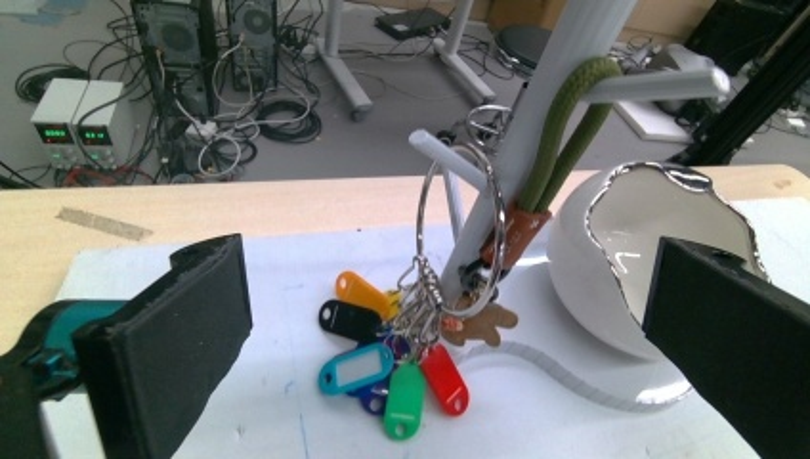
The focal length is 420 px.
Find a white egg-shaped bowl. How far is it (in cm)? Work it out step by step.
Pixel: (644, 201)
Edges: (570, 311), (717, 196)
Size in pixels = √((717 - 570)² + (311 - 196)²) = 187 px
Actual size ≈ 13.2 cm
Distance from the camera = focal length × actual size / size in pixels = 420 × 13.2 / 187 = 29.6 cm
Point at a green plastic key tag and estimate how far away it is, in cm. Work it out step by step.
Pixel: (405, 389)
Edges: (389, 398), (423, 404)
Size in pixels = √((423 - 389)² + (404 - 398)²) = 35 px
Actual size ≈ 2.0 cm
Distance from the camera = focal length × actual size / size in pixels = 420 × 2.0 / 35 = 24.0 cm
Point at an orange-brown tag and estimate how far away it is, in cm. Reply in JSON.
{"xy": [524, 222], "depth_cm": 17.9}
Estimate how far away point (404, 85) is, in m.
1.799
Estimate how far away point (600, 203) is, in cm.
30.9
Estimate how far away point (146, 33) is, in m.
1.150
